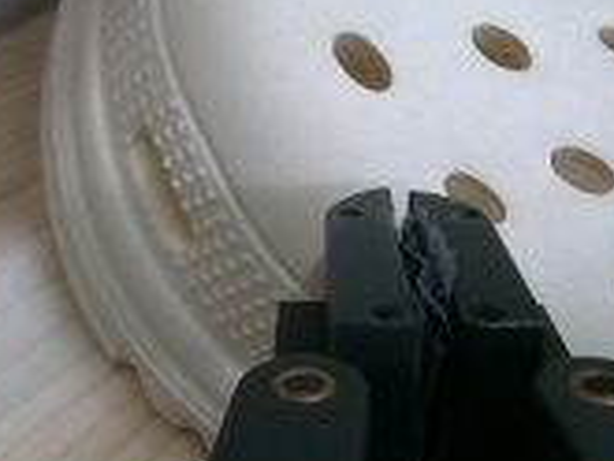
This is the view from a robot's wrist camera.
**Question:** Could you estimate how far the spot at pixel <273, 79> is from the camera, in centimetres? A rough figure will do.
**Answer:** Roughly 11 cm

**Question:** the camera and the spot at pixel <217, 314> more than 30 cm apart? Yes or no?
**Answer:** No

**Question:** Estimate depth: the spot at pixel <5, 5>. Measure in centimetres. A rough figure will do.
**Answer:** Roughly 16 cm

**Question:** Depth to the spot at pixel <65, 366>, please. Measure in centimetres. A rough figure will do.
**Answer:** Roughly 14 cm

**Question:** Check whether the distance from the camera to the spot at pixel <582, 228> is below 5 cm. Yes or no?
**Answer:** No

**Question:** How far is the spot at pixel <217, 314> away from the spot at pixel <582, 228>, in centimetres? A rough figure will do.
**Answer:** Roughly 5 cm

